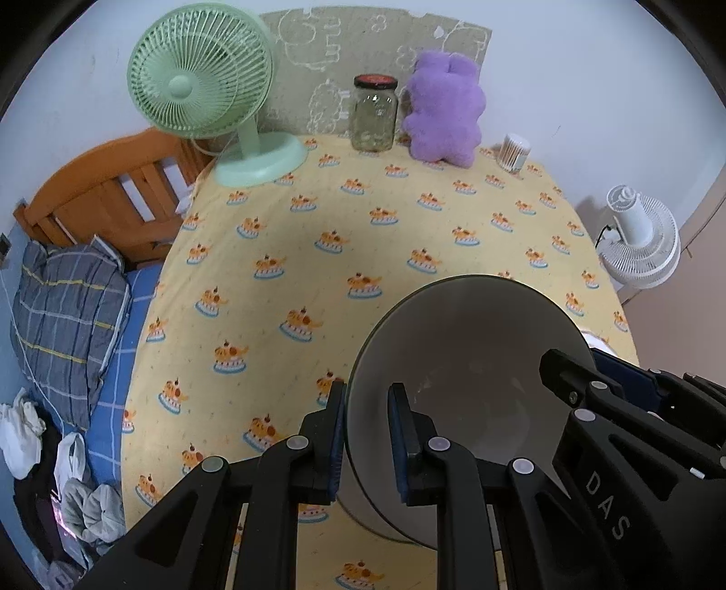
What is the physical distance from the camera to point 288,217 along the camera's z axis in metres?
0.353

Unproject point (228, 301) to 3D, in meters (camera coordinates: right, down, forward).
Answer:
(-0.156, -0.017, 0.291)

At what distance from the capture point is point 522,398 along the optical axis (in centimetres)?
13.3

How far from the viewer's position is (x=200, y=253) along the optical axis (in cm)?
31.9

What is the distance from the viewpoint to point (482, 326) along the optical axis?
0.135 metres

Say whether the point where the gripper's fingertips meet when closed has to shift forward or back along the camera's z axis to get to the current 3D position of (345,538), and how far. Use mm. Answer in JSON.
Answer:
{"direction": "forward", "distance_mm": 60}

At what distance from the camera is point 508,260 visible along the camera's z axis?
33.9cm

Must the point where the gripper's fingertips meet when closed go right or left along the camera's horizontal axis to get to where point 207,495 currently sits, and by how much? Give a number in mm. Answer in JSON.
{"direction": "left", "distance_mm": 40}

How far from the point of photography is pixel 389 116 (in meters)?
0.374

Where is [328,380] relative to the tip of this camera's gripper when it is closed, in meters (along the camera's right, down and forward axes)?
(-0.036, 0.026, 0.128)

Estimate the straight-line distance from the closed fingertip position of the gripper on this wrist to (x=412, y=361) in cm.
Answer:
2.6

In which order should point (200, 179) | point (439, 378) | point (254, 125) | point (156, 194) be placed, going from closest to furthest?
point (439, 378) → point (254, 125) → point (200, 179) → point (156, 194)

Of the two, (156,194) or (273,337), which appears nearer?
(273,337)

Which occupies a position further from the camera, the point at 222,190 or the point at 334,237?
the point at 222,190

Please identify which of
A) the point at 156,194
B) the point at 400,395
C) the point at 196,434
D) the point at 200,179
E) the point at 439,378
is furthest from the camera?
the point at 156,194

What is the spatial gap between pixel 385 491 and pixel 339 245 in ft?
0.943

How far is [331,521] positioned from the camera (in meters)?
0.198

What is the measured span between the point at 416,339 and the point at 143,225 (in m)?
0.867

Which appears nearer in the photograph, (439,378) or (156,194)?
(439,378)

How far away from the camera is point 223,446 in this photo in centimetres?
22.1

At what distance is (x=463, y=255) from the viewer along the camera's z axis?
337mm

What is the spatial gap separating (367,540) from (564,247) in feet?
1.594

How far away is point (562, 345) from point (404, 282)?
21.1 cm

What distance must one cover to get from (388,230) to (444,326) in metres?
0.245

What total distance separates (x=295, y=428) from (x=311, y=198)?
30.7cm

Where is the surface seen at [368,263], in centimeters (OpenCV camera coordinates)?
(0.3, -6.2, 32.3)

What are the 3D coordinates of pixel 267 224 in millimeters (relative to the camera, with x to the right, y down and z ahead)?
(-134, -124, 346)
